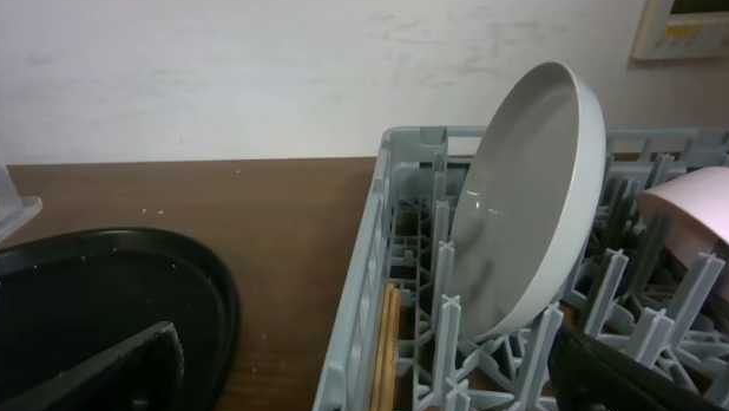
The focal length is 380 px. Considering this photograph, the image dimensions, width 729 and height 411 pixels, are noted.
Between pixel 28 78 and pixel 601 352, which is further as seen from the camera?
pixel 28 78

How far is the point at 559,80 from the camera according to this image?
0.240m

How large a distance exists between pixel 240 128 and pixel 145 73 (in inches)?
6.27

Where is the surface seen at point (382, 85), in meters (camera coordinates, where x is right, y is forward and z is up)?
(0.027, 0.574, 0.180)

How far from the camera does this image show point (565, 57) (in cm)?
54.2

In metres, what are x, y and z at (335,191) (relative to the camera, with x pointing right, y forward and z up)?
(-0.040, 0.531, 0.019)

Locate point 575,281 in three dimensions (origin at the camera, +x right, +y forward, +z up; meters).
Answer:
(0.184, 0.335, -0.066)

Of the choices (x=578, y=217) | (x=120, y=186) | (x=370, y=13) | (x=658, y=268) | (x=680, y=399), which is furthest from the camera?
(x=120, y=186)

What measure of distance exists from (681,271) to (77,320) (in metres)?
0.541

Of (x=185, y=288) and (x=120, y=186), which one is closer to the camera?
(x=185, y=288)

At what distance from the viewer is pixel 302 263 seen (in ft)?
1.303

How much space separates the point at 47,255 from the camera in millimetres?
405

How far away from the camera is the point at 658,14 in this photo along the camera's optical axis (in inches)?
19.52

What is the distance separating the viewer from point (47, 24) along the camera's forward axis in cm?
54.8

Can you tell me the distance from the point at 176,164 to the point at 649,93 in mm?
745

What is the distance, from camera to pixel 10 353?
308mm

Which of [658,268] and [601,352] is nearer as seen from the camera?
[601,352]

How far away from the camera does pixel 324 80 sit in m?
0.573

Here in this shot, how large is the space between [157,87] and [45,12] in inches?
6.88

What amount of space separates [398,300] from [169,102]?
50.4cm

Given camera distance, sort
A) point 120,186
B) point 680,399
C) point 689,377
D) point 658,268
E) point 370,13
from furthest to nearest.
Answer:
1. point 120,186
2. point 370,13
3. point 658,268
4. point 689,377
5. point 680,399

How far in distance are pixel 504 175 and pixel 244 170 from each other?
41.9 centimetres

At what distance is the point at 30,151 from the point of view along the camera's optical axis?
649 millimetres
